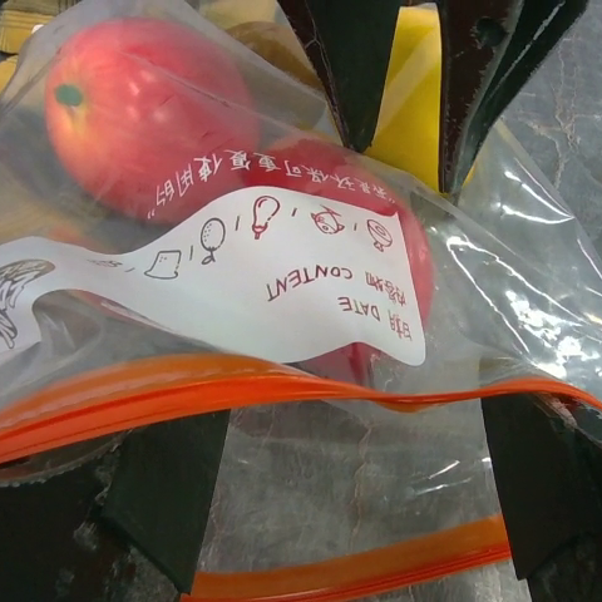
Would the hand remain short of the red fruit @ (149, 100) following a 1.8 inches forward move along its axis? True or false? True.
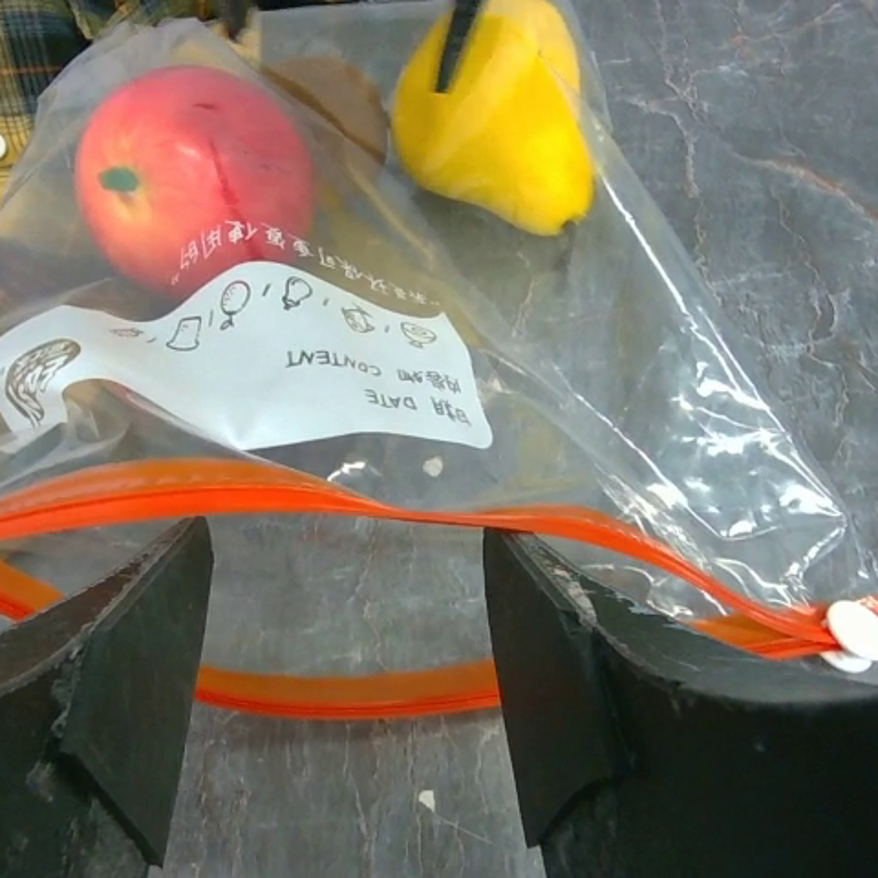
Would the hand remain short of the red apple @ (192, 182) following a 6 inches forward move along its axis? True or false? False.
